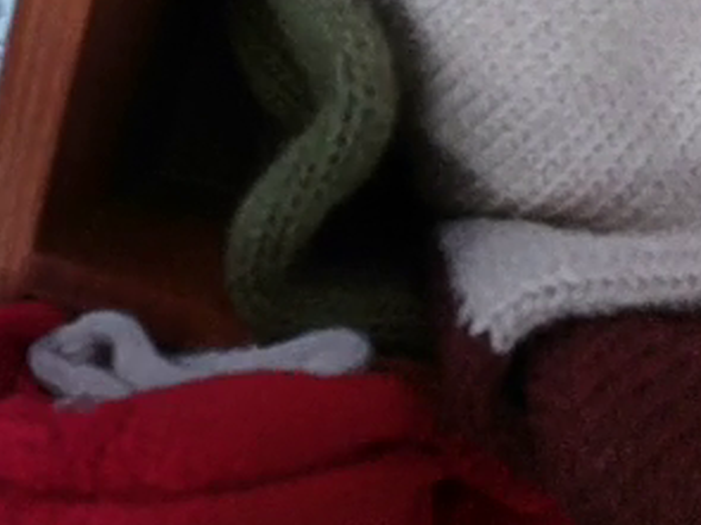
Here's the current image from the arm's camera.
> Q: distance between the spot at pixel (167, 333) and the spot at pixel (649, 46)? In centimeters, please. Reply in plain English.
The distance of the spot at pixel (167, 333) from the spot at pixel (649, 46) is about 4.9 cm.
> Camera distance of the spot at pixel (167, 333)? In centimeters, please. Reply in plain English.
The depth of the spot at pixel (167, 333) is 7.2 cm.
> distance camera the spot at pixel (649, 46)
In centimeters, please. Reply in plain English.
The camera is separated from the spot at pixel (649, 46) by 6.4 cm.
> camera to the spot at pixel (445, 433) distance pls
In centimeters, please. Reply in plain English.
The spot at pixel (445, 433) has a depth from the camera of 6.5 cm.
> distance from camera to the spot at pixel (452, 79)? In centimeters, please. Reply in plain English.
Looking through the camera, the spot at pixel (452, 79) is about 7.1 cm away.
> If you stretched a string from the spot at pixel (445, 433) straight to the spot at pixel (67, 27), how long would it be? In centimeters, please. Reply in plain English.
The segment joining the spot at pixel (445, 433) and the spot at pixel (67, 27) has a length of 4.7 cm.
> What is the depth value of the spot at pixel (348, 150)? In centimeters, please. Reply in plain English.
The range from the camera to the spot at pixel (348, 150) is 6.9 cm.
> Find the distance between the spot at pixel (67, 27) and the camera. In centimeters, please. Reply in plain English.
In this image, the depth of the spot at pixel (67, 27) is roughly 6.4 cm.
